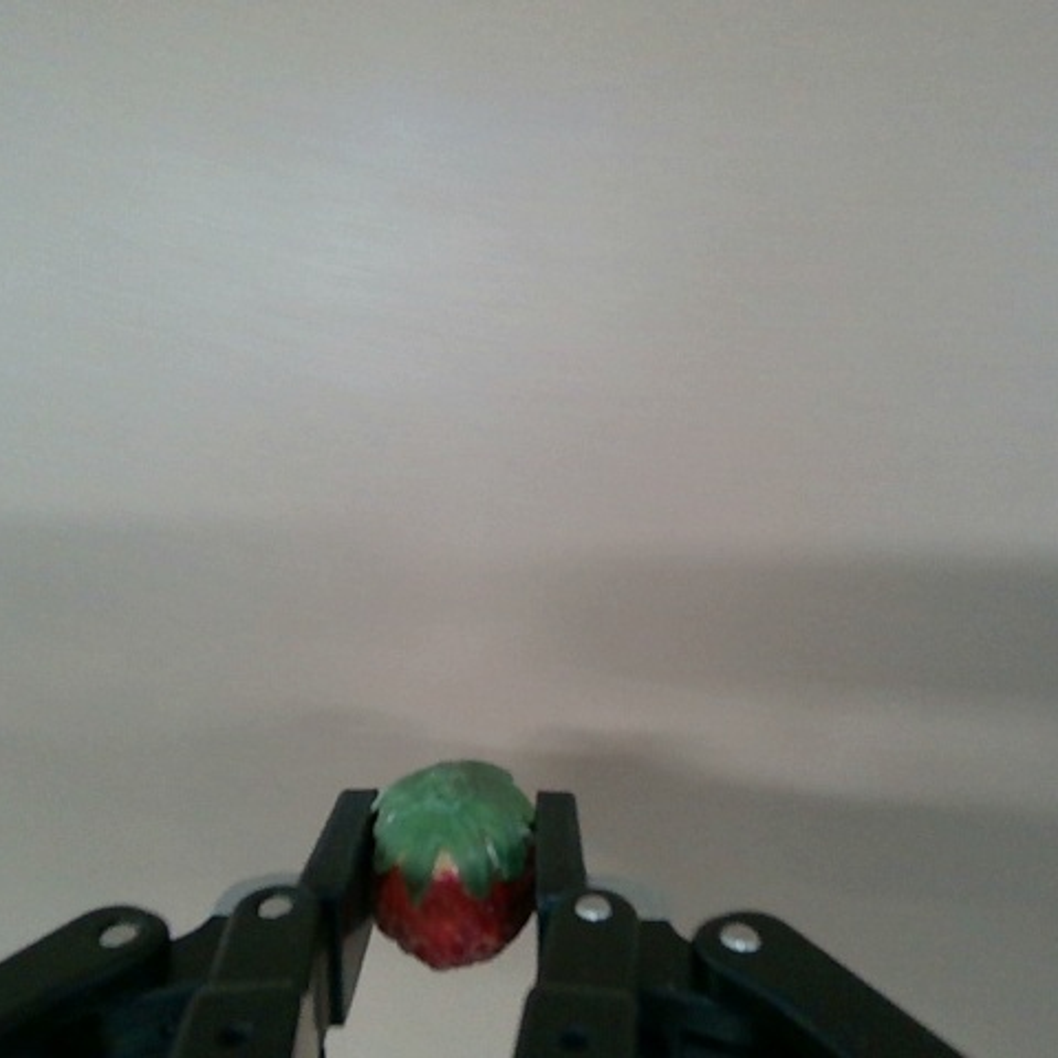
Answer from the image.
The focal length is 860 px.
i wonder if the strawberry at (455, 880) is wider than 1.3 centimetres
yes
